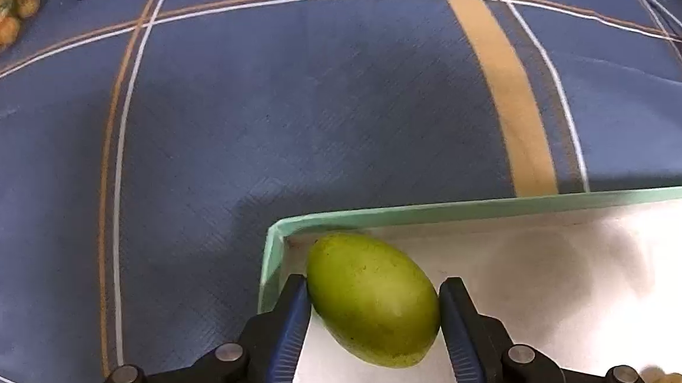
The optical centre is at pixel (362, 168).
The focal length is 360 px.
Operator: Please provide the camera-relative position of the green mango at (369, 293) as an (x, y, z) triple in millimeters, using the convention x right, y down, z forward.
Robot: [0, 30, 101]
